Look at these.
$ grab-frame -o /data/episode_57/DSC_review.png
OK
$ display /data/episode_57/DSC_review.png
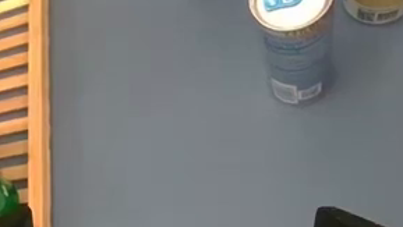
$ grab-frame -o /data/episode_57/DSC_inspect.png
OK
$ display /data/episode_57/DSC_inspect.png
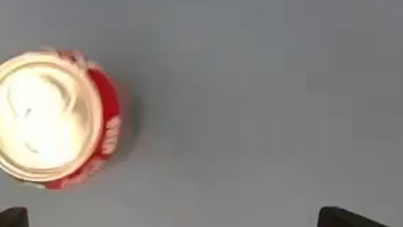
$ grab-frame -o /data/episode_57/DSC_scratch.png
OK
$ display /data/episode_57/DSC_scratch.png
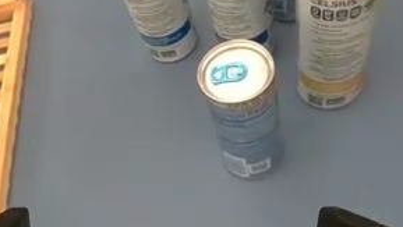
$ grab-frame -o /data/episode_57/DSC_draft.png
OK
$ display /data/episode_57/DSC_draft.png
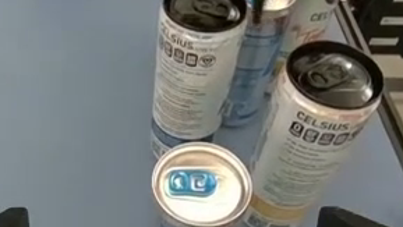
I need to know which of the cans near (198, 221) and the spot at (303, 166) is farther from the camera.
The spot at (303, 166).
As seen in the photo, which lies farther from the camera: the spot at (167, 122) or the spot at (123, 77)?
The spot at (123, 77).
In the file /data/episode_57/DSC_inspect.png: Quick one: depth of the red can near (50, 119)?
~18 centimeters.
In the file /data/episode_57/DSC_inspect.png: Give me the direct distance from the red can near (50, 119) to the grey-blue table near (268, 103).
~16 centimeters.
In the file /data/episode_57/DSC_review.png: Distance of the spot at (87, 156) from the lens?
~44 centimeters.
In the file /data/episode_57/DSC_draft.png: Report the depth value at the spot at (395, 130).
~46 centimeters.
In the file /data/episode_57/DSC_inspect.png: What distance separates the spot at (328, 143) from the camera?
~30 centimeters.
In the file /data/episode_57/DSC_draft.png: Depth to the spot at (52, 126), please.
~41 centimeters.
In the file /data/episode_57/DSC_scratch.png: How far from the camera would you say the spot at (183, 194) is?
~42 centimeters.
